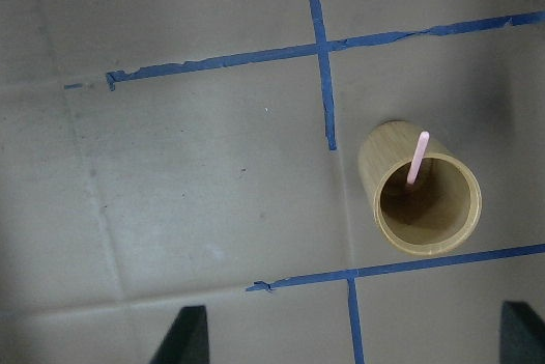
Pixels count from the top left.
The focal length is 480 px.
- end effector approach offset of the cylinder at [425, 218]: 0.254 m
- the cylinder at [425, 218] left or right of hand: right
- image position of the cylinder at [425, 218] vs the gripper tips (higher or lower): higher
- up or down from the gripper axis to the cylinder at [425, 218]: down
